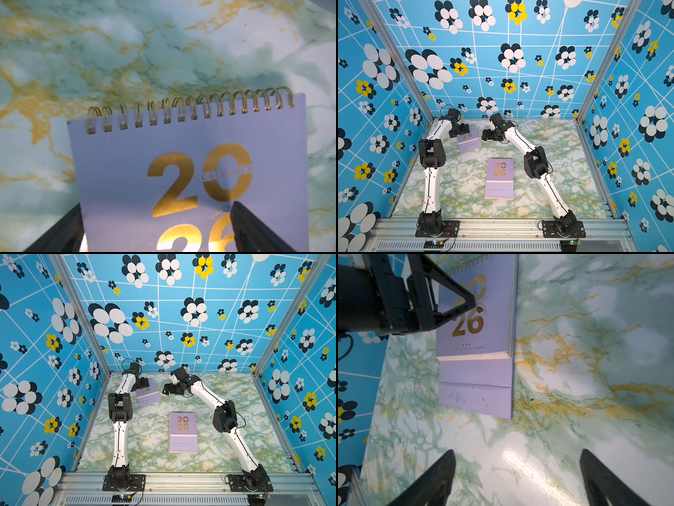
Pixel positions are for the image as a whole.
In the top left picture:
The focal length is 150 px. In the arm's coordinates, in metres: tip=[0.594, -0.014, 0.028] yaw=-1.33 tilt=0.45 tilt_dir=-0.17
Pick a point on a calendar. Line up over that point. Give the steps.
Calendar: at (190, 166)
Going straight down, the gripper lands at: (156, 208)
Gap right in the image ~ 0.022 m
Gap up in the image ~ 0.024 m
Image right, in the arm's axes = (cos(yaw), sin(yaw)) = (cos(-1.33), sin(-1.33)) = (0.238, -0.971)
Image up, in the arm's axes = (-sin(yaw), cos(yaw)) = (0.971, 0.238)
Move = gap right * image right + gap up * image up = 0.022 * (0.238, -0.971) + 0.024 * (0.971, 0.238) = (0.029, -0.016) m
New position = tip + move = (0.594, -0.014) + (0.029, -0.016) = (0.623, -0.030) m
Distance to move = sqrt(0.029**2 + (-0.016)**2) = 0.033 m
Already lined up (within 0.02 m)? 0.033 >= 0.02, so no
